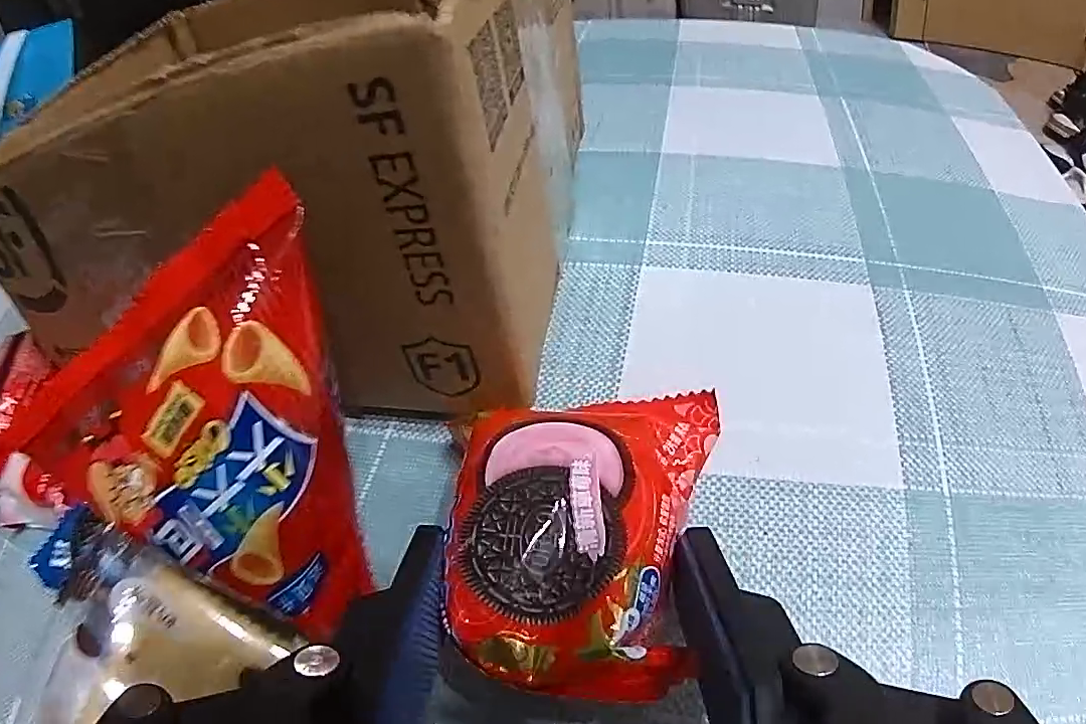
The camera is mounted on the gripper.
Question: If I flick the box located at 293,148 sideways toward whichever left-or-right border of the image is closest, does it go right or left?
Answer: left

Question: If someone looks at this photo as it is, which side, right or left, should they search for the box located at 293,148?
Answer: left

